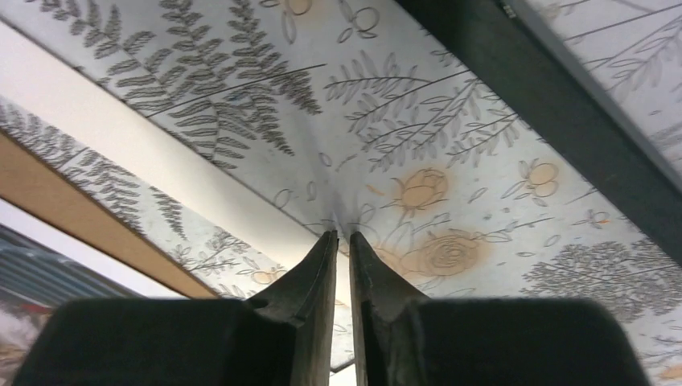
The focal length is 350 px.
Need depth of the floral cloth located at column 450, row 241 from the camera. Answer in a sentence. I'd estimate 15.1 centimetres.
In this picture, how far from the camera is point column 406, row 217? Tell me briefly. Maybe 14.4 centimetres.
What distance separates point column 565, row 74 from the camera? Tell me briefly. 10.7 centimetres, roughly.
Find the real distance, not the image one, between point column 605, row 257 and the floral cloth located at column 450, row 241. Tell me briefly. Approximately 7.2 centimetres.
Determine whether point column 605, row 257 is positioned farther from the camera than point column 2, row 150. yes
